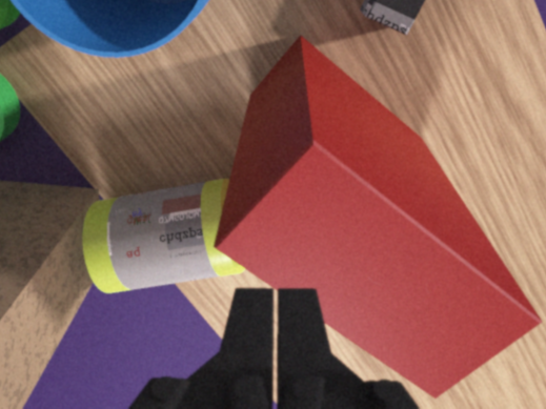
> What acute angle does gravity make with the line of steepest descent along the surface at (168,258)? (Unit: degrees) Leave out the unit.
85
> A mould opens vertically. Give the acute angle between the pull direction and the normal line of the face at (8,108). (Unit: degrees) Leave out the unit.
90
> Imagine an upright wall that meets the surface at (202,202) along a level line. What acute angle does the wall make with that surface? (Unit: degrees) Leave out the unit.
27
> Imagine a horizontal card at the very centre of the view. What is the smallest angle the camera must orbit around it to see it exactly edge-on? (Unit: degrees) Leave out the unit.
60
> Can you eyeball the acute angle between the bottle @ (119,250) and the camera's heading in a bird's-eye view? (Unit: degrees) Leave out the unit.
75
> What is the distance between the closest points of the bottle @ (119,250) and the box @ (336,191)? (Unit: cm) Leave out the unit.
2.5
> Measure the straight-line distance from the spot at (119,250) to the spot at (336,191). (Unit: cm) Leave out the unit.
17.8
